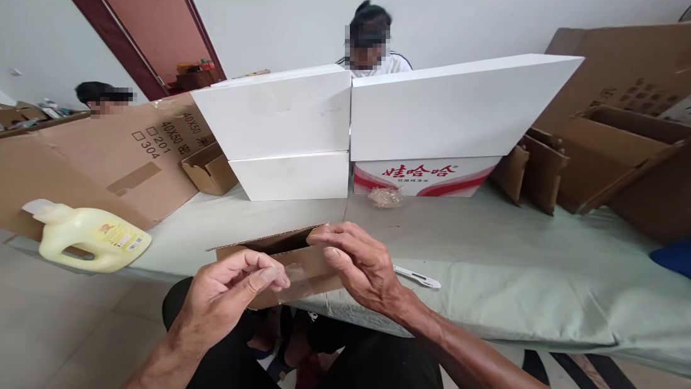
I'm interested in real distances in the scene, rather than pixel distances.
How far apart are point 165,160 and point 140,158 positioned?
0.083 meters

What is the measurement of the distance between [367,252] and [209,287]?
0.539ft

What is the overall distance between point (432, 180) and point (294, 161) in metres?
0.397

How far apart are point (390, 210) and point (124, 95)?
1602 mm

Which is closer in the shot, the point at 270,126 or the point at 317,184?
the point at 270,126

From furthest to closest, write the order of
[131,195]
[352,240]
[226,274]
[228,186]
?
1. [228,186]
2. [131,195]
3. [352,240]
4. [226,274]

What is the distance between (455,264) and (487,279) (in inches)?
2.26

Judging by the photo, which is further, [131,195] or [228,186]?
[228,186]

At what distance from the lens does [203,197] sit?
685mm

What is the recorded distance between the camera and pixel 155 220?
0.546 meters

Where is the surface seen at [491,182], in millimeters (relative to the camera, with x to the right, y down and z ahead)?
(419, -49, 714)

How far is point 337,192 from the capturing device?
665mm

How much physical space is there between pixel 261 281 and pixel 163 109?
0.709m

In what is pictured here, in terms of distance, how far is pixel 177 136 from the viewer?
55.9 cm

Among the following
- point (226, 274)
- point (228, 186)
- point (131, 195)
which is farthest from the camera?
point (228, 186)

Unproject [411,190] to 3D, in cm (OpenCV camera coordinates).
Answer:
(19.3, -1.6, 68.0)

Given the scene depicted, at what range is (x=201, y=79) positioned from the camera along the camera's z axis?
4158mm

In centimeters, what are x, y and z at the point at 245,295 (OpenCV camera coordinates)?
(-9.1, 12.3, 16.7)

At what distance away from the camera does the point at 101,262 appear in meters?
0.384

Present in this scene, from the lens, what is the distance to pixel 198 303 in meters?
0.152

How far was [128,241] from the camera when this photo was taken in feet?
1.399

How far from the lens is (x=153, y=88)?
1.456m

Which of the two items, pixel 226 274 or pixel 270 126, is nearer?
pixel 226 274
